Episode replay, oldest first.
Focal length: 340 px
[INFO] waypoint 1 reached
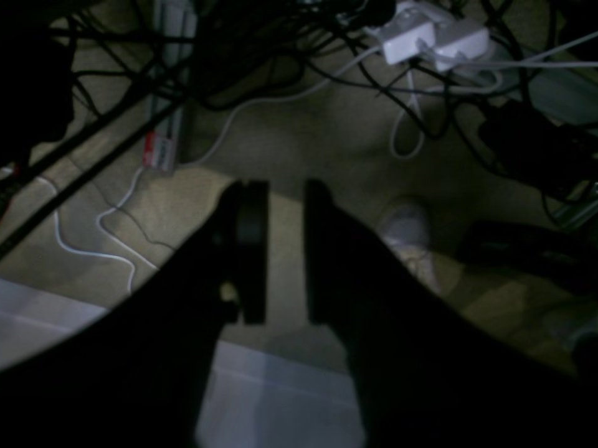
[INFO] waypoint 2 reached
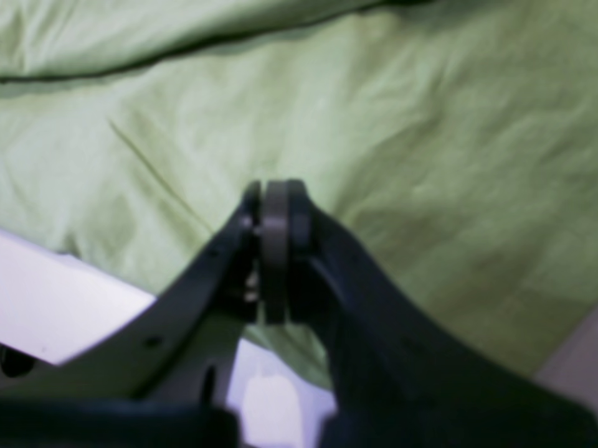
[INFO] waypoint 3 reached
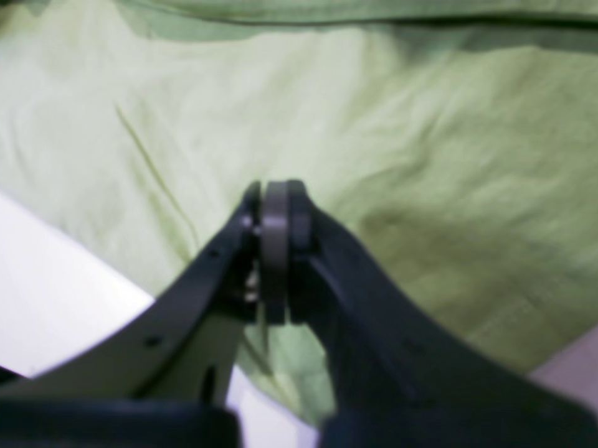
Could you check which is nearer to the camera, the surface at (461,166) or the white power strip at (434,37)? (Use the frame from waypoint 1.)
The white power strip at (434,37)
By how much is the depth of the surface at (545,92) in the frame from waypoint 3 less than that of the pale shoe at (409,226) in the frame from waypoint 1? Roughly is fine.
59cm
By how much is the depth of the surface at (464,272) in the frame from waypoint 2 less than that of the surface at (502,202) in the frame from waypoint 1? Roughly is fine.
64cm
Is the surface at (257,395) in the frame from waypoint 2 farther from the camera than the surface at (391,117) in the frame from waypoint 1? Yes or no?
No
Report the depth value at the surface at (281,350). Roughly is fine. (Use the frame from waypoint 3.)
Roughly 16cm
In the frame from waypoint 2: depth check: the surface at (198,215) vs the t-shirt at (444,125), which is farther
The surface at (198,215)
